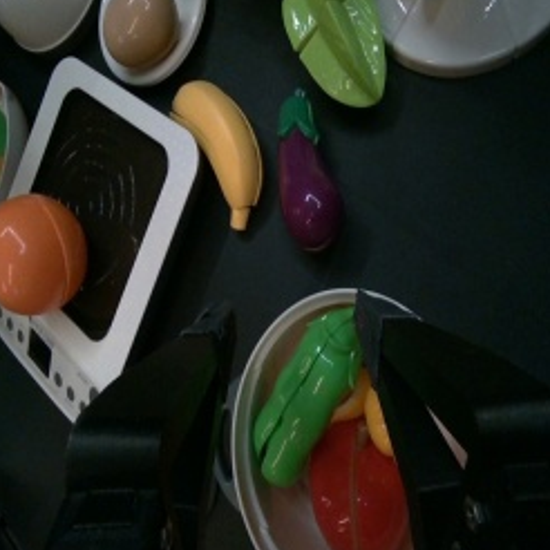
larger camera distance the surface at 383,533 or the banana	banana
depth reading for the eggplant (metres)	0.205
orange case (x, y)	not found
